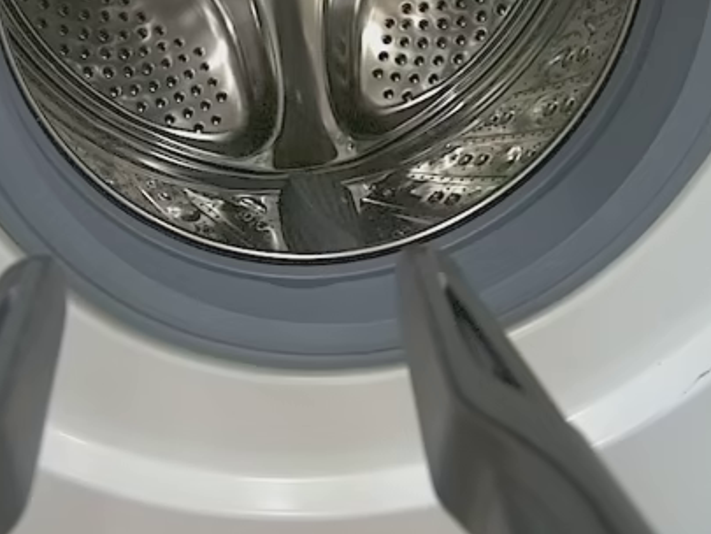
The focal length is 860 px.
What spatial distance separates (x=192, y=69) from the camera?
2.166 ft

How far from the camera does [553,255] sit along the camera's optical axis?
0.393 meters

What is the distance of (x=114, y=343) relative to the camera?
38.3cm

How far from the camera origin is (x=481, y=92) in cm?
69.4

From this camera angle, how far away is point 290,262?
1.433ft

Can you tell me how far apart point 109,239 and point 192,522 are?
0.474 ft

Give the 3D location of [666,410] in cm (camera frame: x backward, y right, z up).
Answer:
(-43.1, 14.0, -6.3)

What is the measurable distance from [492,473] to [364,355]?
330 mm

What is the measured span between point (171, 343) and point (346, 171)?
13.81 inches

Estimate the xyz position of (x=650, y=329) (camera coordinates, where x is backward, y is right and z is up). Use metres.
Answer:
(-0.426, 0.133, -0.027)

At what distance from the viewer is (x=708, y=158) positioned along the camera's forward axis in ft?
1.247

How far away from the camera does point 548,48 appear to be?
0.659 m

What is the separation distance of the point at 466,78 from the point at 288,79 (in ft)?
0.467

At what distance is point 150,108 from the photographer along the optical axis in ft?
2.199

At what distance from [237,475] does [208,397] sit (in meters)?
0.045

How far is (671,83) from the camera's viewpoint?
0.359 meters

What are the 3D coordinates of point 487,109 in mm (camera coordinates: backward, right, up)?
(-685, 101, 122)

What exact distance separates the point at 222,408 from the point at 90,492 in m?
0.071
